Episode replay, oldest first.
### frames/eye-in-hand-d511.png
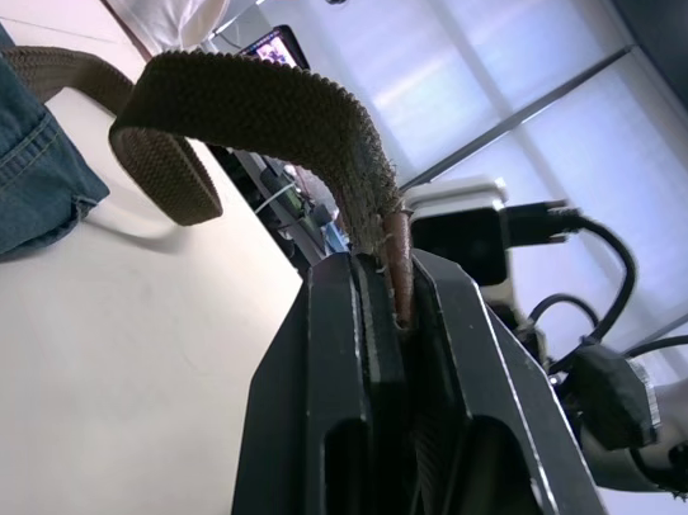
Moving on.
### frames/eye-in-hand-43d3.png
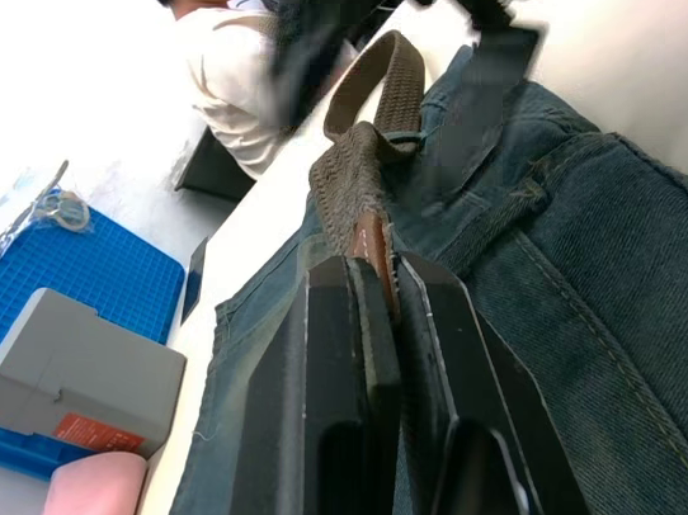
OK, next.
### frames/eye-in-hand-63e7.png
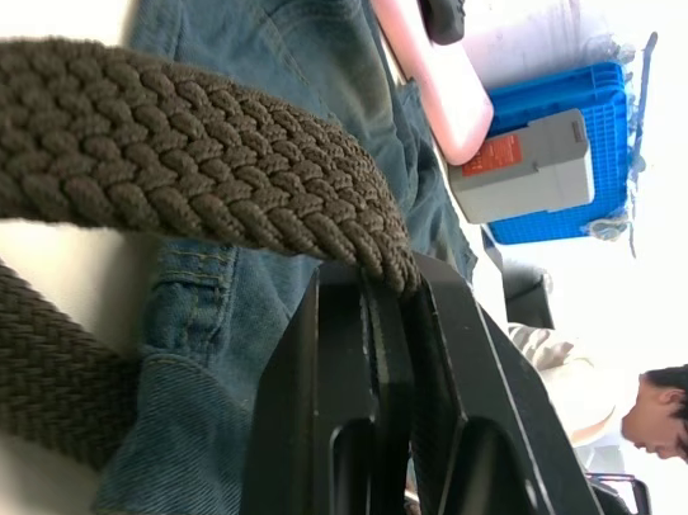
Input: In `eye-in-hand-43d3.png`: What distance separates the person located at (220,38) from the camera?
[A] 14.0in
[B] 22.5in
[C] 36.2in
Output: C
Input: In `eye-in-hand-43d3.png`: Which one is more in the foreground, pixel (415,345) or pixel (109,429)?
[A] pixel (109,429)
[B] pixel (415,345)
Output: B
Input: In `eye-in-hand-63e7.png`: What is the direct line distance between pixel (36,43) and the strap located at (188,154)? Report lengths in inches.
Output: 1.0in
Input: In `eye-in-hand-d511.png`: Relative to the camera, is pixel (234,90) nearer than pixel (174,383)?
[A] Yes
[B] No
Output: A
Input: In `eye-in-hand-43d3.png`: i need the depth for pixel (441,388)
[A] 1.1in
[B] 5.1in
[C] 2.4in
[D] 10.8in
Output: C
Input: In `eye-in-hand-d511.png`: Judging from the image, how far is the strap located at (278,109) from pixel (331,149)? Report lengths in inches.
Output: 0.4in
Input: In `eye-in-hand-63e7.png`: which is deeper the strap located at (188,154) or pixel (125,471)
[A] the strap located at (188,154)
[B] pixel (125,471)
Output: B
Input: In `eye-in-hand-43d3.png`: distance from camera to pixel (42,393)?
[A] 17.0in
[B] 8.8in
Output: A
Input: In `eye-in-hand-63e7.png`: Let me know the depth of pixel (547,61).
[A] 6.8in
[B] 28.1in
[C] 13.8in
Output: B
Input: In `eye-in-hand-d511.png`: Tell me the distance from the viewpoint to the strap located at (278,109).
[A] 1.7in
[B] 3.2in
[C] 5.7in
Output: B
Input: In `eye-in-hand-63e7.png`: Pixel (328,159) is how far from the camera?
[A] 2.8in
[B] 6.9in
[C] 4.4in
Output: A
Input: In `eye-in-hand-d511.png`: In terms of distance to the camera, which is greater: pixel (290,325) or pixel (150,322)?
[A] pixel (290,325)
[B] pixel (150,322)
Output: B
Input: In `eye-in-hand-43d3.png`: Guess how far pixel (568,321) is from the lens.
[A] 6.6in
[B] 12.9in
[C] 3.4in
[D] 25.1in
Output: A
